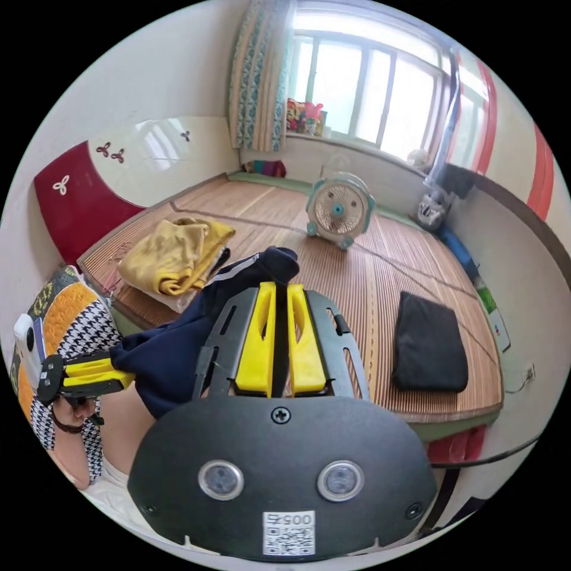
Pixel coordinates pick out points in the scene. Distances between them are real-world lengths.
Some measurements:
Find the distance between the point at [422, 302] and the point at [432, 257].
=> 67.9 cm
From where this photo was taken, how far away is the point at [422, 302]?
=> 53.1 cm
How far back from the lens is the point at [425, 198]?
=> 115.9 cm
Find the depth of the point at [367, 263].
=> 74.6 cm
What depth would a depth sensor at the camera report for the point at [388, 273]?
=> 71.0 cm
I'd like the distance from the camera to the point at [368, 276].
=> 68.2 cm
